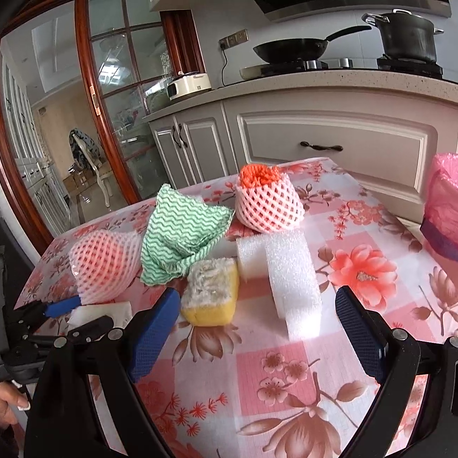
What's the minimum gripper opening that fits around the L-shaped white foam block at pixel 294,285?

3.4cm

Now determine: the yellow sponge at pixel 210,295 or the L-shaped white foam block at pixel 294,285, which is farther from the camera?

The yellow sponge

